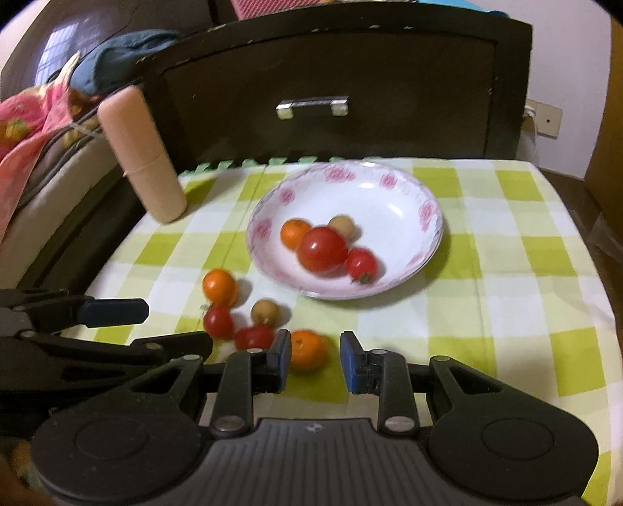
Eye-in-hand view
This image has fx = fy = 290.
Query: Scanning this photo from bottom to top, which do you reach first, the ribbed beige cylinder at 124,116 or the small red fruit at 362,266? Answer in JSON.
Result: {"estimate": "the small red fruit"}
Query: If the small round tan fruit at 264,311 rolls and bumps the ribbed beige cylinder at 124,116, does the ribbed beige cylinder at 124,116 get pushed left or right as the camera sees it? Answer in JSON.
Result: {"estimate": "left"}
Query: Pushing the small round tan fruit at 264,311 in a straight line until it touches the ribbed beige cylinder at 124,116: which way does the small round tan fruit at 264,311 travel in the camera's view, left or right? Answer in JSON.
Result: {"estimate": "left"}
